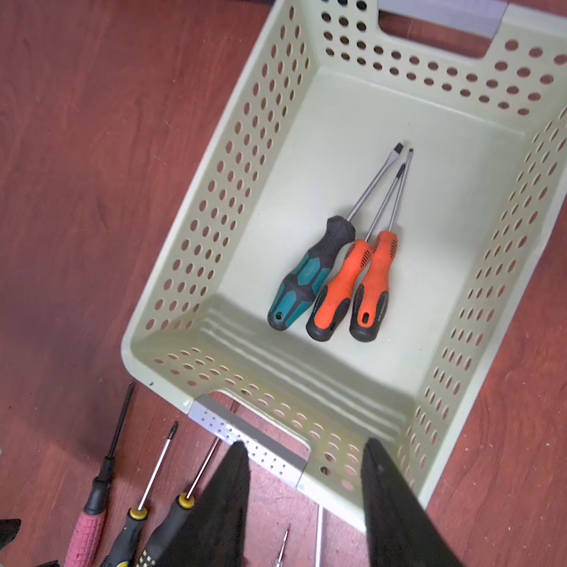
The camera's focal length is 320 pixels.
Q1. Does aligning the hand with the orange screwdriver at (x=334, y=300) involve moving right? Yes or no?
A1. Yes.

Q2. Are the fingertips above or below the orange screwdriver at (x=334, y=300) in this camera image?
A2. Below.

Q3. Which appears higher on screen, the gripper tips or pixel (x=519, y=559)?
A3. The gripper tips.

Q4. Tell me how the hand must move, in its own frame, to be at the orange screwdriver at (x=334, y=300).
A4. Right by 0.6 in, then down by 1.5 in, then forward by 6.1 in.

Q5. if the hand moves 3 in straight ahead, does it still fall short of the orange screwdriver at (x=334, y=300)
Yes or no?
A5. Yes.

